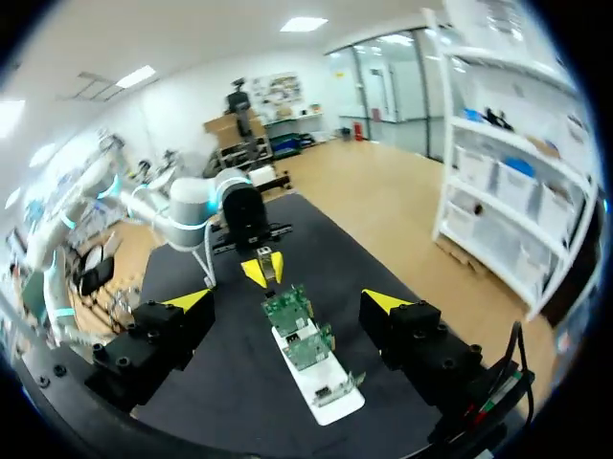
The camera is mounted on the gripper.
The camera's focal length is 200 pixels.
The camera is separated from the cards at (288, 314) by 29 cm.
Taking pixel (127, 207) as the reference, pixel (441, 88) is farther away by 151 cm.
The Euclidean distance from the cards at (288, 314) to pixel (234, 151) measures 325 cm.
